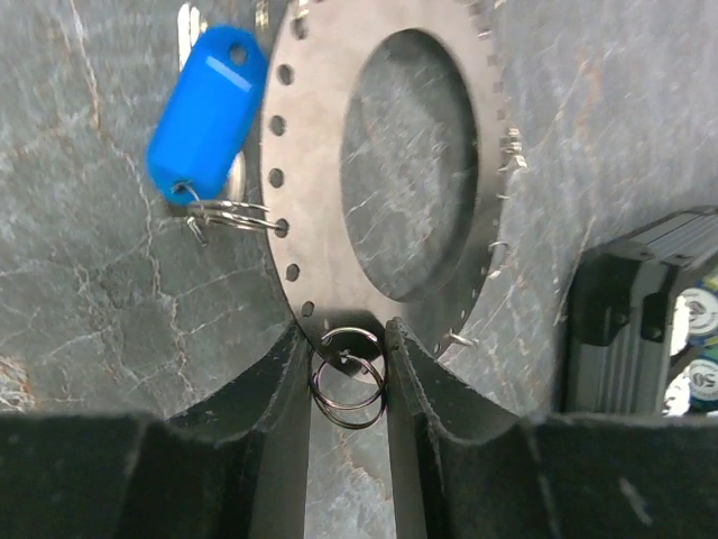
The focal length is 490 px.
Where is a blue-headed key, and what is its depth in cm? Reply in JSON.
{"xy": [212, 106], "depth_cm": 12.0}
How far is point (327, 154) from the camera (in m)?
0.138
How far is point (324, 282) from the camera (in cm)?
14.1
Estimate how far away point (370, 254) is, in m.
0.178
